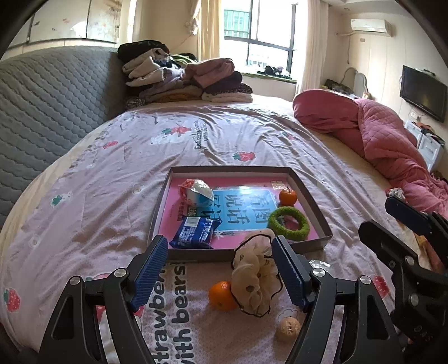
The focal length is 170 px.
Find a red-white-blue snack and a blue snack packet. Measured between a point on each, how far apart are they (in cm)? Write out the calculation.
Red-white-blue snack: pixel (195, 192), depth: about 30.0 cm
Blue snack packet: pixel (195, 231), depth: about 25.2 cm
Gap across the image: about 5.9 cm
Depth gap = 30.0 - 25.2 = 4.8 cm
Straight-line distance = sqrt(gap across the image^2 + depth gap^2) = sqrt(5.9^2 + 4.8^2) = 7.6 cm
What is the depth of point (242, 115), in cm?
78.3
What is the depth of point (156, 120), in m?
0.69
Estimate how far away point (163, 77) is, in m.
1.00
